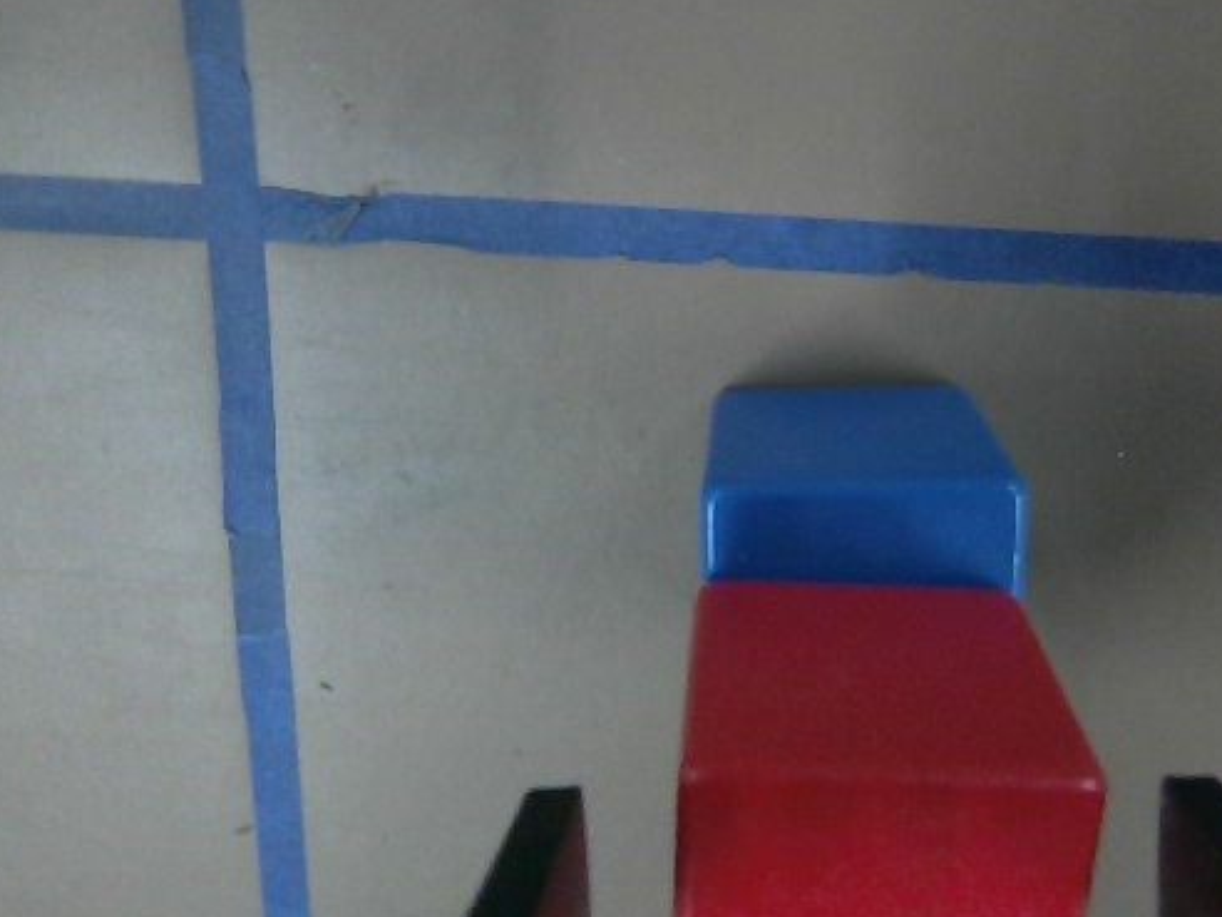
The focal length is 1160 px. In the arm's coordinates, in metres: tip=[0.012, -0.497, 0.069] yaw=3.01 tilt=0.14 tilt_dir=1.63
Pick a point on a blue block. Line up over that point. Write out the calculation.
Blue block: pixel (835, 485)
Where the gripper would land: (867, 826)
Offset right in the image ≈ -0.002 m
Offset up in the image ≈ 0.041 m
Image right, in the arm's axes = (cos(yaw), sin(yaw)) = (cos(3.01), sin(3.01)) = (-0.991, 0.131)
Image up, in the arm's axes = (-sin(yaw), cos(yaw)) = (-0.131, -0.991)
Move = offset right × image right + offset up × image up = -0.002 × (-0.991, 0.131) + 0.041 × (-0.131, -0.991) = (-0.003, -0.041) m
New position = tip + move = (0.012, -0.497) + (-0.003, -0.041) = (0.009, -0.538) m
Distance to move = √((-0.003)² + (-0.041)²) = 0.041 m
Already lined up (within 0.02 m)? 0.041 ≥ 0.02, so no
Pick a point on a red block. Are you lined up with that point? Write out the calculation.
Red block: pixel (890, 781)
Where the gripper would land: (867, 826)
Offset right in the image ≈ 0.000 m
Offset up in the image ≈ 0.020 m
Image right, in the arm's axes = (cos(yaw), sin(yaw)) = (cos(3.01), sin(3.01)) = (-0.991, 0.131)
Image up, in the arm's axes = (-sin(yaw), cos(yaw)) = (-0.131, -0.991)
Move = offset right × image right + offset up × image up = 0.000 × (-0.991, 0.131) + 0.020 × (-0.131, -0.991) = (-0.003, -0.020) m
New position = tip + move = (0.012, -0.497) + (-0.003, -0.020) = (0.009, -0.517) m
Distance to move = √((-0.003)² + (-0.020)²) = 0.02022 m
Lined up (within 0.02 m)? 0.02022 ≥ 0.02, so no
